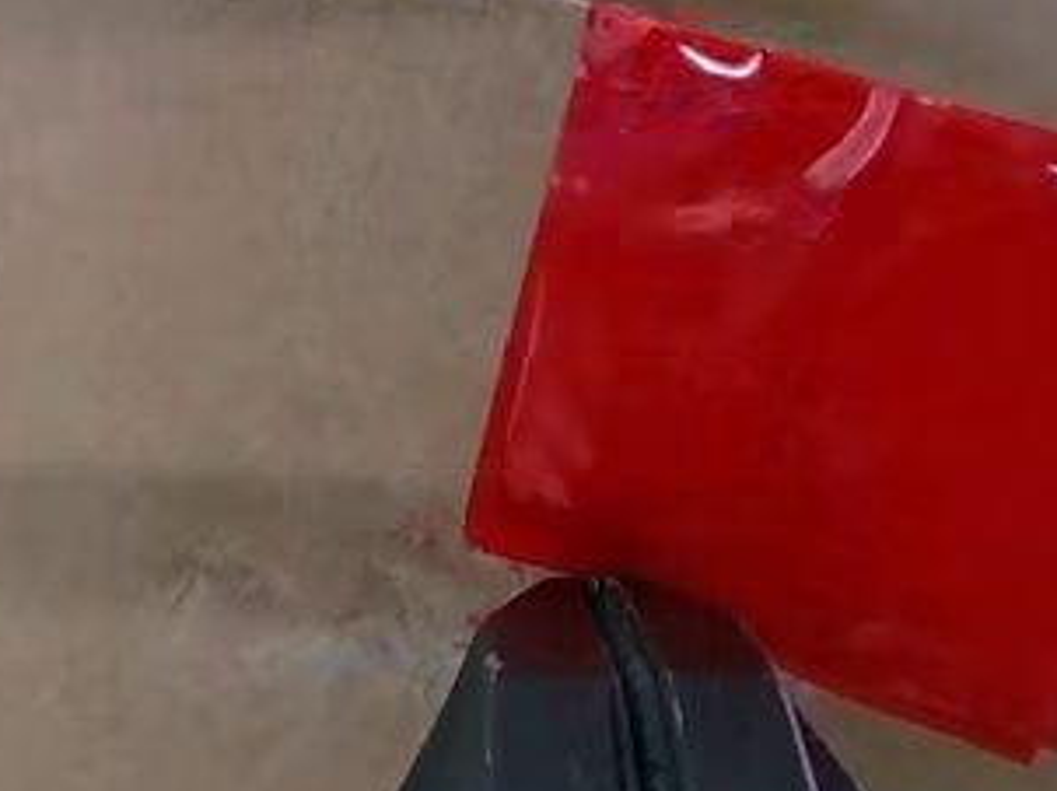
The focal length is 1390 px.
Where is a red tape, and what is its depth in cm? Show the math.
Position in the image: (876, 421)
Opposite edges: (807, 681), (963, 110)
Span in the image = sqrt((963 - 807)^2 + (681 - 110)^2) = 592 px
Actual span: about 3.7 cm
Distance = focal length * actual span / span in the image = 1390 * 3.7 / 592 = 8.7 cm
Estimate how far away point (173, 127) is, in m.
0.095
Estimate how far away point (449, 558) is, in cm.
9.9
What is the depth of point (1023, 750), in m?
0.091
